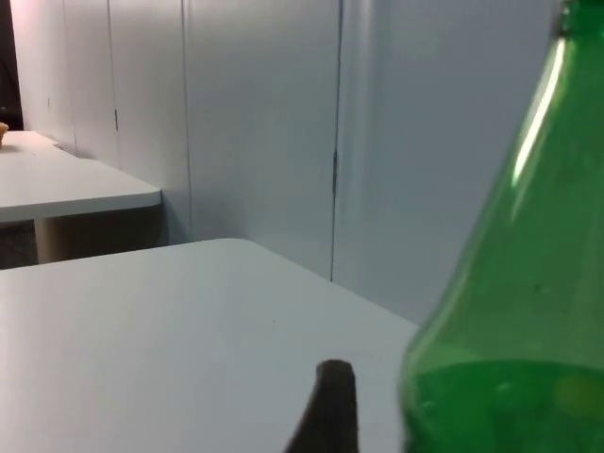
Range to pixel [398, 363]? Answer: Roughly 46.1 centimeters
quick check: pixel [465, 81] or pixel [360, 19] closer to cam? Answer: Pixel [465, 81]
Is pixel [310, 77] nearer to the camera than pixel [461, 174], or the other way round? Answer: Pixel [461, 174]
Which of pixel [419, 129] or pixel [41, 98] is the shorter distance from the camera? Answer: Pixel [419, 129]
